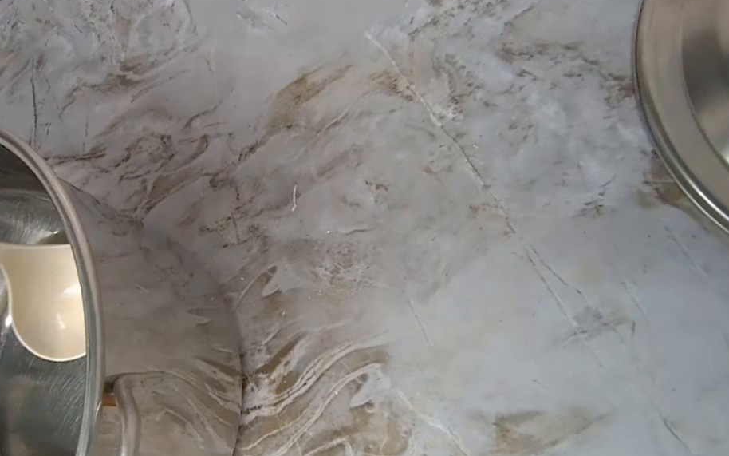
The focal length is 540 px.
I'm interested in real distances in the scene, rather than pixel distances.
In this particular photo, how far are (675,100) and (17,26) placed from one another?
1.772 ft

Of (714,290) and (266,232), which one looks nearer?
(714,290)

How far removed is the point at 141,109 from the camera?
17.14 inches

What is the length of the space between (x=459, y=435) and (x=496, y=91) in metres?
0.20

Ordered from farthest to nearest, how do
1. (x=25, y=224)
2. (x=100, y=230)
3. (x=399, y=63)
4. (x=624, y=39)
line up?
1. (x=399, y=63)
2. (x=624, y=39)
3. (x=25, y=224)
4. (x=100, y=230)

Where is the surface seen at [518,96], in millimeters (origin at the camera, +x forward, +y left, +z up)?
(370, -87, 71)

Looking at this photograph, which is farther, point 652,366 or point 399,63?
point 399,63

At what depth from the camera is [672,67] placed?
0.35 metres

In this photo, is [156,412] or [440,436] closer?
[156,412]

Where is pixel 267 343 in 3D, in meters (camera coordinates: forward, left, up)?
(0.359, 0.068, -0.074)

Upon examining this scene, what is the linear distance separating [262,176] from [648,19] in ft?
0.79

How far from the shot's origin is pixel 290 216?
380 millimetres

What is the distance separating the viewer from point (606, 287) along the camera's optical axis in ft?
1.08

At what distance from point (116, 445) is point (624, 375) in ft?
0.87

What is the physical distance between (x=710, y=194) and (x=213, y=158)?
0.993ft

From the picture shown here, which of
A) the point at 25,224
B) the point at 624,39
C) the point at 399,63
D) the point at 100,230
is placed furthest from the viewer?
the point at 399,63

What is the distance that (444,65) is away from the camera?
387 mm

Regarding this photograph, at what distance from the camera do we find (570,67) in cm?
36.9

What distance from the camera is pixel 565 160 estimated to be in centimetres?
35.4

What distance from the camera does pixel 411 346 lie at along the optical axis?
34.0 cm

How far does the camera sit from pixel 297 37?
0.42 m

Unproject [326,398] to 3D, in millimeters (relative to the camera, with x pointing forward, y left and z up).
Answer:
(341, 26, -103)

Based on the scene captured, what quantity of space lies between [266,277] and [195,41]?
0.651 feet
